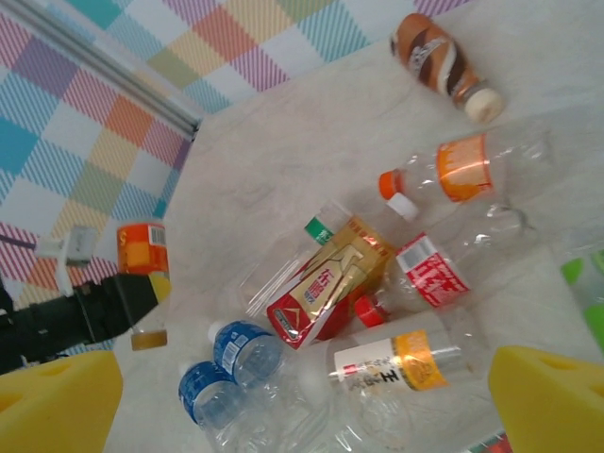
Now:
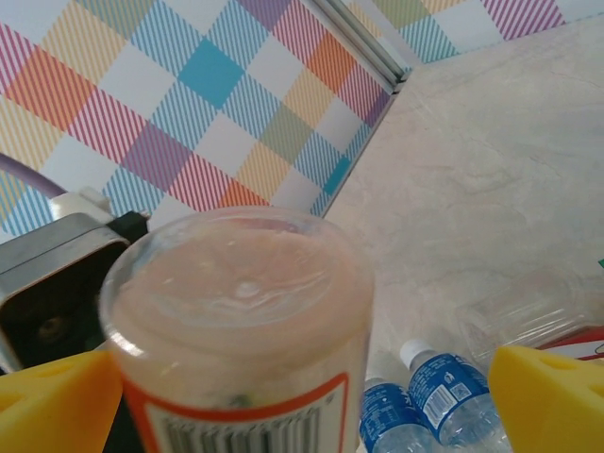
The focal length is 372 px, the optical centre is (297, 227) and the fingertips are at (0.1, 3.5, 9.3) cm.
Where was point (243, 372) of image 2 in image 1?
out of view
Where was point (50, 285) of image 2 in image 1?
out of view
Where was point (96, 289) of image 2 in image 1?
out of view
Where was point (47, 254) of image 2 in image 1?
out of view
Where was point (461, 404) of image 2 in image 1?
[242, 348]
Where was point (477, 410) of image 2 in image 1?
[253, 349]
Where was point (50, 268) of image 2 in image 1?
out of view
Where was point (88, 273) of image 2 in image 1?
out of view
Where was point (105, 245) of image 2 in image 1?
out of view
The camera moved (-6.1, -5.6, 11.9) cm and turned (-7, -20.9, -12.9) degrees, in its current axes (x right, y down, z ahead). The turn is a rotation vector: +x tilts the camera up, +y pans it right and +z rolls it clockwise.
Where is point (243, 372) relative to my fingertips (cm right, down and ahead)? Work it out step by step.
Match in image 1: out of view, so can't triangulate
Estimated depth ~ 6.9 cm
Right of the camera = (x - centre x) * depth / focal length = (243 - 297) * 6.9 / 372 = -1.0 cm
Down from the camera = (y - centre y) * depth / focal length = (372 - 227) * 6.9 / 372 = 2.7 cm
Offset = (right, down, depth) - fingertips = (-1.0, 2.7, 6.9) - (0.1, 3.5, 9.3) = (-1.1, -0.8, -2.4) cm
Would the fingertips close on that exact spot? maybe
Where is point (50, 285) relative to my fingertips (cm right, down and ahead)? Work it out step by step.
Match in image 1: out of view, so can't triangulate
Estimated depth ~ 11.2 cm
Right of the camera = (x - centre x) * depth / focal length = (50 - 297) * 11.2 / 372 = -7.4 cm
Down from the camera = (y - centre y) * depth / focal length = (285 - 227) * 11.2 / 372 = 1.7 cm
Offset = (right, down, depth) - fingertips = (-7.4, 1.7, 11.2) - (0.1, 3.5, 9.3) = (-7.5, -1.8, 1.9) cm
Would the fingertips close on that exact spot? no
